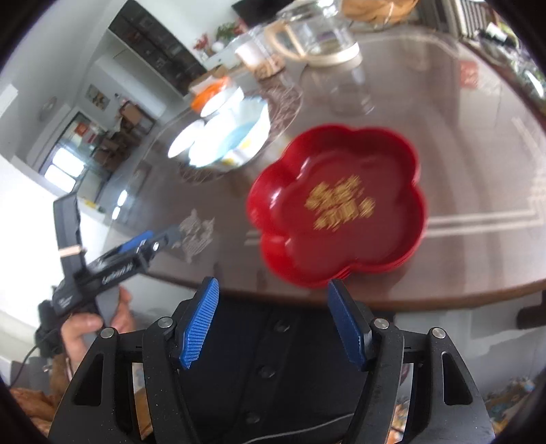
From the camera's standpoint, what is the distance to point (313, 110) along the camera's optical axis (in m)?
0.328

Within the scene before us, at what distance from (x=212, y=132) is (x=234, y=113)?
0.060m

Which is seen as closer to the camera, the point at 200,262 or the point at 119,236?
the point at 200,262

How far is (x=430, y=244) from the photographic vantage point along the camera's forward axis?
15.8 centimetres

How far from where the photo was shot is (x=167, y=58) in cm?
226.2

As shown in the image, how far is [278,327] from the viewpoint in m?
0.224

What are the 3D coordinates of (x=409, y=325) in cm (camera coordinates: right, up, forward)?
(13.2, -9.3, 15.1)

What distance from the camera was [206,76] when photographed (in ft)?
7.614

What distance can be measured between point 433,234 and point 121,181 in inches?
170.74

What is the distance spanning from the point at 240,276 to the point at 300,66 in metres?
0.541

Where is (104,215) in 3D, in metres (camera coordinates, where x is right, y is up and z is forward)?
(-2.905, 0.190, 2.858)

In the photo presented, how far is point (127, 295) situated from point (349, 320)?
0.234 meters

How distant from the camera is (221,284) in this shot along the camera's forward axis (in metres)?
0.268

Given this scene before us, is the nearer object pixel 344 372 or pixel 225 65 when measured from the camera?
pixel 344 372

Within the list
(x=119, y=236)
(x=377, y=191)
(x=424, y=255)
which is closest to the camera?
(x=424, y=255)

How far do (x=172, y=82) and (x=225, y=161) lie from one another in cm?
374.7

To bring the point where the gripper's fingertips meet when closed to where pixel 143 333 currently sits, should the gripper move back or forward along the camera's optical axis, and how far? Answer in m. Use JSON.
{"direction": "back", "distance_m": 0.063}

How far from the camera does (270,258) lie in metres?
0.193

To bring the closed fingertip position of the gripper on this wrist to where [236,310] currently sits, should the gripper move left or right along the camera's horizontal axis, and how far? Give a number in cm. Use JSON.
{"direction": "left", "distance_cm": 4.5}

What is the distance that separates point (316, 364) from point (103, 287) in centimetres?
22.2

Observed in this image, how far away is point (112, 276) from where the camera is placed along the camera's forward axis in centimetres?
14.9

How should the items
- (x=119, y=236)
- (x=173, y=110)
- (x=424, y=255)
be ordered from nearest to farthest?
(x=424, y=255), (x=119, y=236), (x=173, y=110)

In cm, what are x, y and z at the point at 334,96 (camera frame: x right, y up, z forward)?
(11.7, 23.4, 31.6)

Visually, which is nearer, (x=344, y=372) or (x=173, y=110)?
(x=344, y=372)

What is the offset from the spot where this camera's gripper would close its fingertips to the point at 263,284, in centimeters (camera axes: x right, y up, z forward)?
(-0.9, -3.0, 10.7)

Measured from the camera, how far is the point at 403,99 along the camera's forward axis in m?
0.237

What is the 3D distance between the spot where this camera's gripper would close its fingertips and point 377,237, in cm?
11.3
